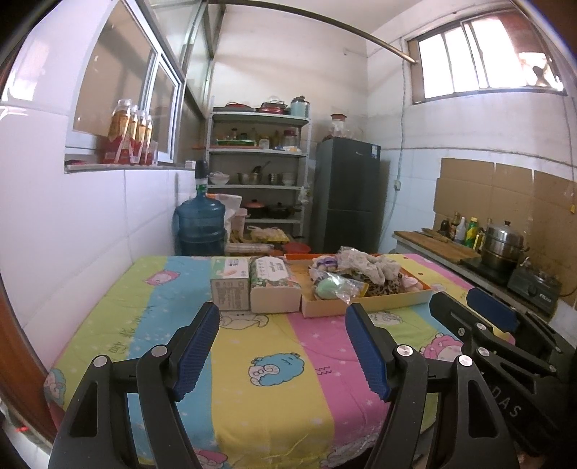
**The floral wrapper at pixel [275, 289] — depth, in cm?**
The floral wrapper at pixel [275, 289] sits about 35.9 cm away.

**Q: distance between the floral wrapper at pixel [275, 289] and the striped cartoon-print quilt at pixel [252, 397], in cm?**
I'd say 18.2 cm.

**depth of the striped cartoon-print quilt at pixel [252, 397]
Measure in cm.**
Estimated at 21.1 cm.

